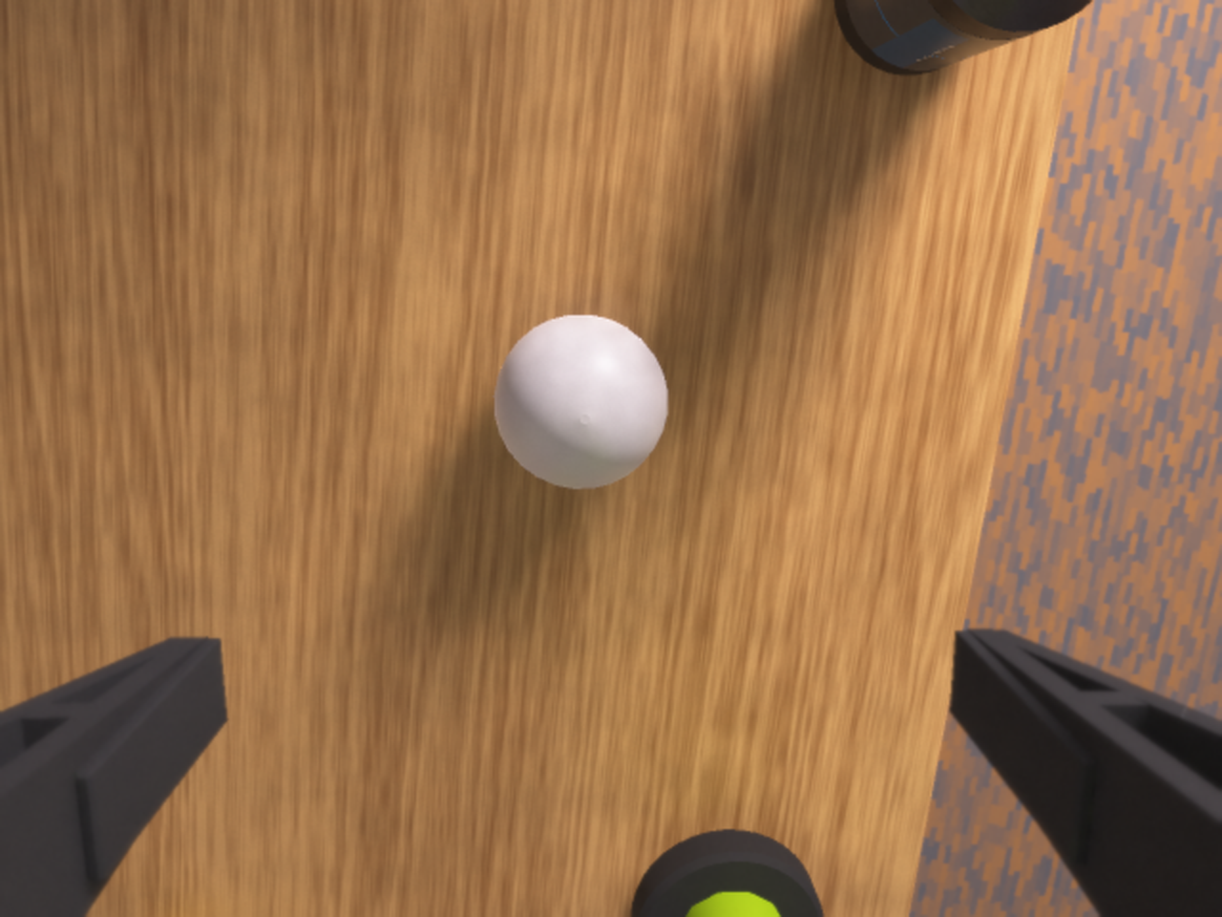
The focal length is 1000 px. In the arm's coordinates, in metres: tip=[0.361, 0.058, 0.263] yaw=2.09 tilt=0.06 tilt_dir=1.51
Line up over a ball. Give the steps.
Ball: at (581, 402)
Spot straight below the gripper: (559, 398)
Error right in the picture ≈ 0.007 m
Error up in the picture ≈ -0.002 m
Picture right, in the arm's axes = (cos(yaw), sin(yaw)) = (cos(2.09), sin(2.09)) = (-0.496, 0.868)
Picture up, in the arm's axes = (-sin(yaw), cos(yaw)) = (-0.868, -0.496)
Move = error right * picture right + error up * picture up = 0.007 * (-0.496, 0.868) + (-0.002) * (-0.868, -0.496) = (-0.002, 0.007) m
Goal = tip + move = (0.361, 0.058) + (-0.002, 0.007) = (0.359, 0.065) m
Distance to move = sqrt((-0.002)^2 + 0.007^2) = 0.007 m
Lined up before moving (within 0.02 m)? 0.007 < 0.02, so yes
